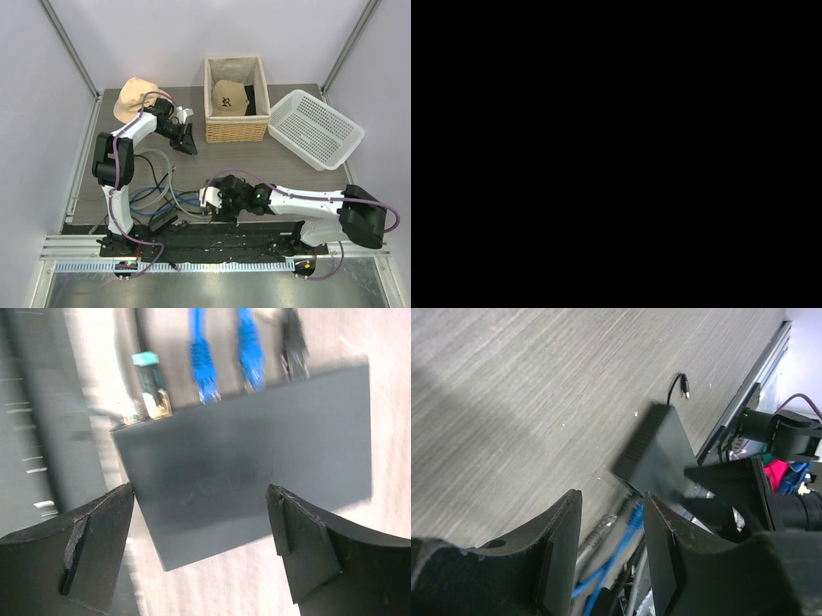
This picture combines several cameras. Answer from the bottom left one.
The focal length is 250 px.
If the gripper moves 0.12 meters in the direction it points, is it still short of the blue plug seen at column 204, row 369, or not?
Nope.
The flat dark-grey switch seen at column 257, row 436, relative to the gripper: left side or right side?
Looks like right.
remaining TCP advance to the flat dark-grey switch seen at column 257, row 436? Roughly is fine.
About 3 centimeters along the axis.
